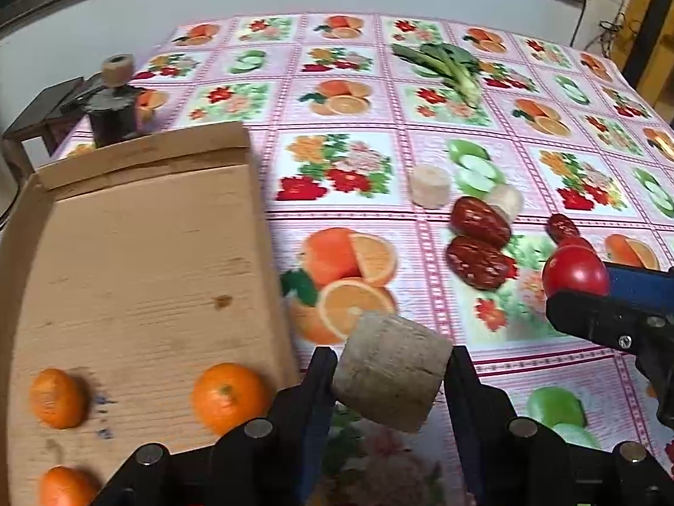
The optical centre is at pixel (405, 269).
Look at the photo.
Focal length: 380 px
<question>What is the position of the pale whitish chunk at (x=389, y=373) in inches, measured from the camera along the axes x right, y up, z forward?</question>
<answer>(0.0, -1.2, 3.9)</answer>
